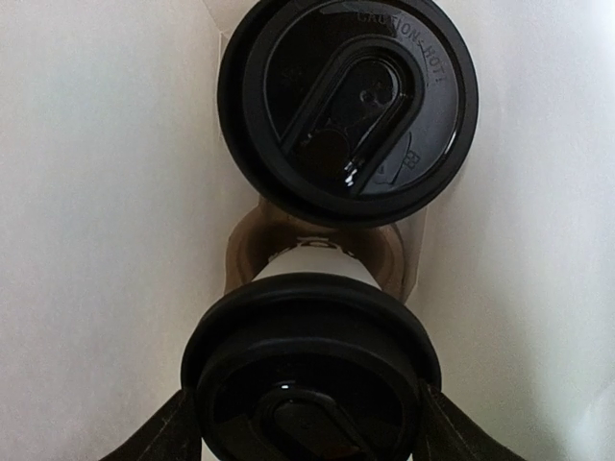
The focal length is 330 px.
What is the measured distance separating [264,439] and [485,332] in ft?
0.54

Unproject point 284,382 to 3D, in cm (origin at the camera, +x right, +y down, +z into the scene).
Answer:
(-0.3, 3.6, 7.3)

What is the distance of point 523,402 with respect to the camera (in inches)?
6.37

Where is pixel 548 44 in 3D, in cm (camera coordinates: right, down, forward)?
(13.3, -10.0, 12.1)

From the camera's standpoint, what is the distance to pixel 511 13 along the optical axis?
0.13 m

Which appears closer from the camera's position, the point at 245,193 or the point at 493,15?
the point at 493,15

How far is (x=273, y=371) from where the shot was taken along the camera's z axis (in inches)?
2.89

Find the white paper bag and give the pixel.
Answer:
(107, 192)

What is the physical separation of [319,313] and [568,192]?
0.15 metres

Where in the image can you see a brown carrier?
(252, 245)

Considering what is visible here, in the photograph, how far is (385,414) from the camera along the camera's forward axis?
7.3 centimetres

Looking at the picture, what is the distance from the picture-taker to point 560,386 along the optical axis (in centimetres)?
14.3

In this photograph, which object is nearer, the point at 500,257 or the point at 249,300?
the point at 249,300

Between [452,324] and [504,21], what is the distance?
0.19 meters

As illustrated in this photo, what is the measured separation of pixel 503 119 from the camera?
0.15 metres

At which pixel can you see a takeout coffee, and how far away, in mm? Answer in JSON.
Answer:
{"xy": [309, 356], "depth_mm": 73}

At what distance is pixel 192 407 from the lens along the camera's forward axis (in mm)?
76

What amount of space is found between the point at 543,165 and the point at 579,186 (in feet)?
0.08

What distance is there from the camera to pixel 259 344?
7.2 cm

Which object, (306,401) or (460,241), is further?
(460,241)
